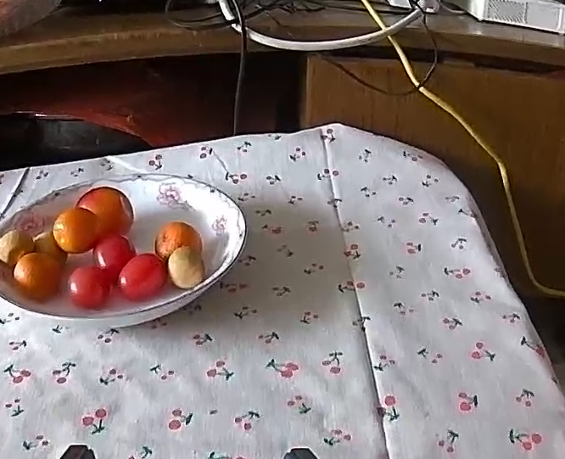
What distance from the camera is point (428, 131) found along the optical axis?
22.65 inches

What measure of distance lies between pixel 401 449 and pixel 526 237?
38.0cm

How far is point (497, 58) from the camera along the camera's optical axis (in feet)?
1.878

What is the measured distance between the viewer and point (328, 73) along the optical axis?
22.17 inches

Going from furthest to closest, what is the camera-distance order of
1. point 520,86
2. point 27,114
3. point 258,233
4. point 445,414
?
point 27,114 > point 520,86 > point 258,233 > point 445,414

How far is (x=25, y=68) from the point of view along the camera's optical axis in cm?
54.5

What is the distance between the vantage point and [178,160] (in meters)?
0.566

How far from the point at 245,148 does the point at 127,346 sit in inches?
9.74

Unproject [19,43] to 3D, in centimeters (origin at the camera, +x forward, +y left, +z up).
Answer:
(51.4, 22.6, 17.2)

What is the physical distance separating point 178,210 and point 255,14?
0.193 m

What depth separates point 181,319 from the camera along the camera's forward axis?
393mm

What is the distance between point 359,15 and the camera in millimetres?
598

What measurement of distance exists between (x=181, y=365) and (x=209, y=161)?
0.811 ft

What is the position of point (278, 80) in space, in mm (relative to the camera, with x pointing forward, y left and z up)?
(769, 2, 185)

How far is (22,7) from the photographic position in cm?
50.3

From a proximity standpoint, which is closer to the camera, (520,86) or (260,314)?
(260,314)

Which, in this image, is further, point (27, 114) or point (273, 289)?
point (27, 114)

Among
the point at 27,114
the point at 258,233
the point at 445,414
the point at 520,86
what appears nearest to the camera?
the point at 445,414

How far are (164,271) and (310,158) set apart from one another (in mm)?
207

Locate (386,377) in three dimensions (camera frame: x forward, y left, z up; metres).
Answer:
(0.346, -0.060, -0.081)

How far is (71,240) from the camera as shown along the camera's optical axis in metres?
0.404

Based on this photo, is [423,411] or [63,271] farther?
[63,271]
